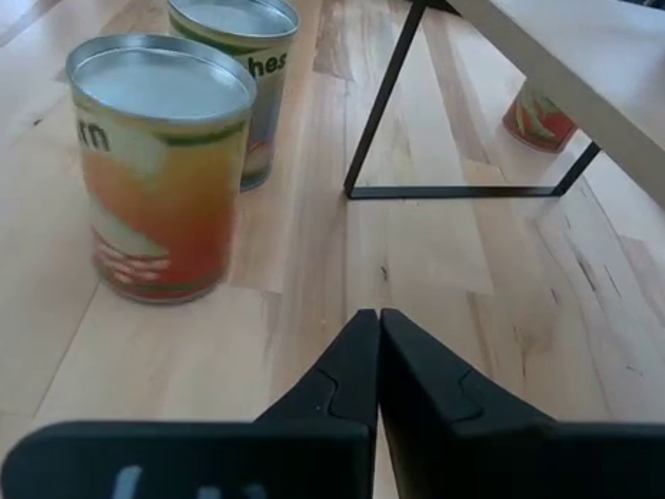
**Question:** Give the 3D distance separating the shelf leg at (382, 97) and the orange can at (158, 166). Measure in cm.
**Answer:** Somewhere around 14.1 centimeters.

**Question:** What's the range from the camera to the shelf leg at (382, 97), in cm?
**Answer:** Somewhere near 26.1 centimeters.

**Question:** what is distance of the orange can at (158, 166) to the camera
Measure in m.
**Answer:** Depth: 0.167 meters.

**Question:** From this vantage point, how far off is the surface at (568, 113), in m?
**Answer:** Around 0.156 meters.

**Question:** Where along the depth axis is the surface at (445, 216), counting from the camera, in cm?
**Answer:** The depth is 31.8 centimeters.

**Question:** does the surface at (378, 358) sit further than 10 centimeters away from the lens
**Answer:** no

